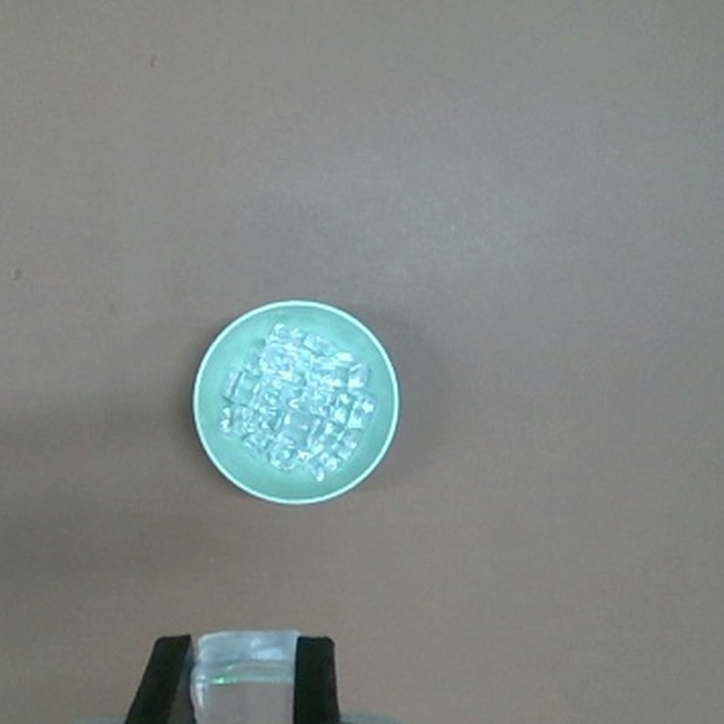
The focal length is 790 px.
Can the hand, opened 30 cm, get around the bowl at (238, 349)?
Yes.
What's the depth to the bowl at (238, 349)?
54.3 cm.
